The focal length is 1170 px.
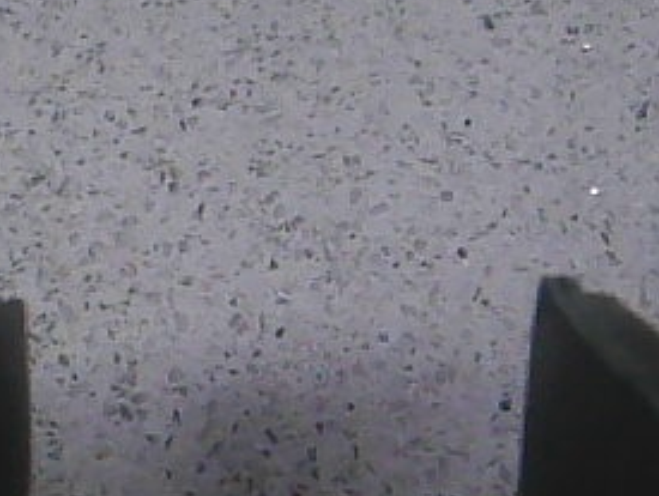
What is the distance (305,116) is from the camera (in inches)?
10.34

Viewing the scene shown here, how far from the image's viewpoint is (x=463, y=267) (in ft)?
0.83

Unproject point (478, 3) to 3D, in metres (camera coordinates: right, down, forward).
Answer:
(0.036, -0.058, 0.279)

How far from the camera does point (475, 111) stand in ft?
0.88

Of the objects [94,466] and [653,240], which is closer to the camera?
[94,466]

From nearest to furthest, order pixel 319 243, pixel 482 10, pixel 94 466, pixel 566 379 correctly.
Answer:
pixel 566 379 → pixel 94 466 → pixel 319 243 → pixel 482 10

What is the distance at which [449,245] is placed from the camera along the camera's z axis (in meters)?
0.25

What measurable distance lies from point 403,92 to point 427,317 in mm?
53

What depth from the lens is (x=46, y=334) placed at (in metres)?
0.24

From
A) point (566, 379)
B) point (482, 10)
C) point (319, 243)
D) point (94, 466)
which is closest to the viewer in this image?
point (566, 379)

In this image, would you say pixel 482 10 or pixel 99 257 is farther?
pixel 482 10

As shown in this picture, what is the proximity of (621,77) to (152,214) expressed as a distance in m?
0.11

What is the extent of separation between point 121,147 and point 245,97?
30 millimetres

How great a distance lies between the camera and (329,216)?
254 millimetres

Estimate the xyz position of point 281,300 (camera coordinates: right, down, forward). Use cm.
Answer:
(-1.0, 1.1, 24.6)

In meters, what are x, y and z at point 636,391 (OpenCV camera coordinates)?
(0.024, 0.011, 0.096)

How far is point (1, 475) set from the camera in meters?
0.11

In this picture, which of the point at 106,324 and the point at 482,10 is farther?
the point at 482,10

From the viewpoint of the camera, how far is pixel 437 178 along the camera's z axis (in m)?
0.26

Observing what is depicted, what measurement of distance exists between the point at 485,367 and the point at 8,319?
147 mm

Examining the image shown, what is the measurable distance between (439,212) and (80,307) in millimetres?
79

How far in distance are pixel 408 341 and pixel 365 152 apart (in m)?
0.04

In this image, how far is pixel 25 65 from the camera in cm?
26.0
